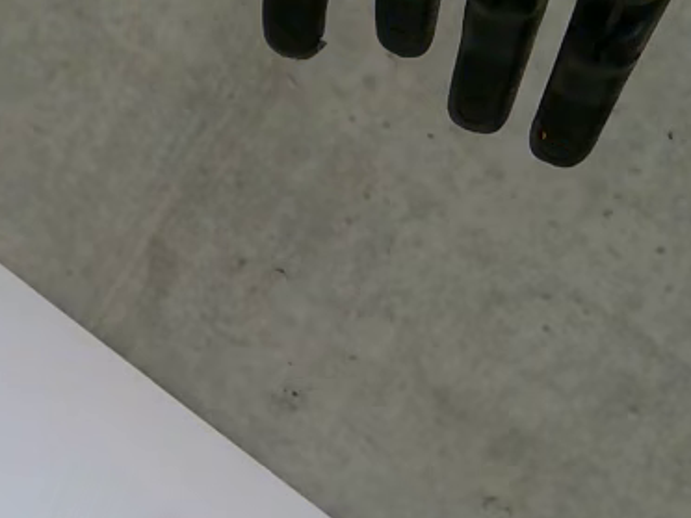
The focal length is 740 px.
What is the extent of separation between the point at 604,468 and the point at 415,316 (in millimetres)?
208

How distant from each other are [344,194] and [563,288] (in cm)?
20.6

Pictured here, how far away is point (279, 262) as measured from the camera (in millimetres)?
686

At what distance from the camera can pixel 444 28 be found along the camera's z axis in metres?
0.646

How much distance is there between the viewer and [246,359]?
0.697 metres

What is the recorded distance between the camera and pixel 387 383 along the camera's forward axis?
67.4cm

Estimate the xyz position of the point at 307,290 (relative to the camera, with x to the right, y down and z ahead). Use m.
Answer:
(-0.036, 0.030, 0.683)

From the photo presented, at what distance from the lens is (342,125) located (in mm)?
669

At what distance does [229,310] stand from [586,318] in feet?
1.045

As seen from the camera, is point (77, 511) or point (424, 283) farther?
point (424, 283)

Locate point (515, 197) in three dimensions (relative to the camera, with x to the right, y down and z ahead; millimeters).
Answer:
(143, -51, 646)

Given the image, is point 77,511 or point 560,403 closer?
point 77,511

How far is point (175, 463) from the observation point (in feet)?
1.993

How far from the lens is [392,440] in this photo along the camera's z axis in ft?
2.218

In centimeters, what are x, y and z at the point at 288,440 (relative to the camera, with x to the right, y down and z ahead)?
(-5.5, 17.5, 69.3)

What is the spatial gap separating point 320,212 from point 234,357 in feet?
0.531

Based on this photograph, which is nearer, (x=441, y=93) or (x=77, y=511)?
(x=77, y=511)

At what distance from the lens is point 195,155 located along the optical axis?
0.694 m

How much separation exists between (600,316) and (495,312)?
0.281 ft

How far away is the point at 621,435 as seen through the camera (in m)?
0.641

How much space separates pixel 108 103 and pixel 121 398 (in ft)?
0.944
